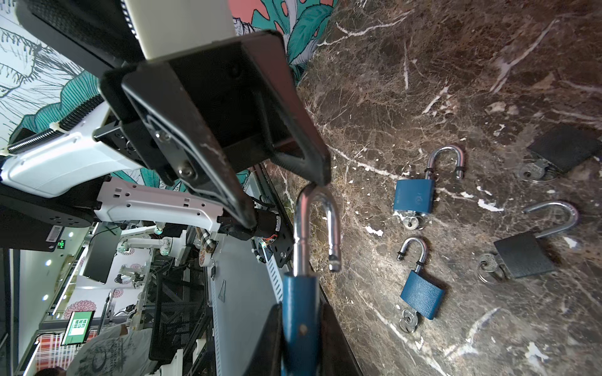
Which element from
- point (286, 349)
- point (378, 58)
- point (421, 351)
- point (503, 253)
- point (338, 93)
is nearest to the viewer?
point (286, 349)

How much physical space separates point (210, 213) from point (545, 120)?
0.47 meters

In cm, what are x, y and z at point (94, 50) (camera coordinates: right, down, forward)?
(-13.3, -8.9, 13.8)

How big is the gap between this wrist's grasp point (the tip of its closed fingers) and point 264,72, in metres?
0.10

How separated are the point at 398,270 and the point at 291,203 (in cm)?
28.4

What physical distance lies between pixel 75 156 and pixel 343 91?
432mm

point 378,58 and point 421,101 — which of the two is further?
point 378,58

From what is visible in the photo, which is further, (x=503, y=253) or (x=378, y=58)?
(x=378, y=58)

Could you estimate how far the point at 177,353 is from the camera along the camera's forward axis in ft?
2.79

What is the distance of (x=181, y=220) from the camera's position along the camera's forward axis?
400 millimetres

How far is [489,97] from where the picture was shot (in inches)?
9.25

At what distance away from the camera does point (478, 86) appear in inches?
9.71

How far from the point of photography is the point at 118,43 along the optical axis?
13.9 cm

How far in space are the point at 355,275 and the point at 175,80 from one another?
0.32 meters

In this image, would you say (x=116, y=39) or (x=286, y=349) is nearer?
(x=286, y=349)

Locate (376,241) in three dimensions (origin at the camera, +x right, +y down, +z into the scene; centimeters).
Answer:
(11.3, 6.3, 30.8)

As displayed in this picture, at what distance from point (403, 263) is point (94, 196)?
0.47 metres

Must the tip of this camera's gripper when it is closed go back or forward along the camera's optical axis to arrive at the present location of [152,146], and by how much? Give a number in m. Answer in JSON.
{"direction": "forward", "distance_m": 0.021}

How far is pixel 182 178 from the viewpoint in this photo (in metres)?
0.12

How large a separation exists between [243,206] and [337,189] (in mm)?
338

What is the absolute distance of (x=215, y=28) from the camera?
111 mm

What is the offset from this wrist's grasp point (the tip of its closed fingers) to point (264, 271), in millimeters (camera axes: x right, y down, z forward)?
(-86, 132, 439)

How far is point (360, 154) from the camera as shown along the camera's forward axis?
36.9cm

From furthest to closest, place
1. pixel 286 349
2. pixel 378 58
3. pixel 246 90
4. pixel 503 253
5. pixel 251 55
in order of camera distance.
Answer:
1. pixel 378 58
2. pixel 503 253
3. pixel 246 90
4. pixel 251 55
5. pixel 286 349

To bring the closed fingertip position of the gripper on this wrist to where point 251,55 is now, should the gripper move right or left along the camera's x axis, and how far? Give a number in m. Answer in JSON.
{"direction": "left", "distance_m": 0.021}

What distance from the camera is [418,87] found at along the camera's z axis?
30.8 centimetres

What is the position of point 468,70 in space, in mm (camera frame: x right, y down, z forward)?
(209, -144, 259)
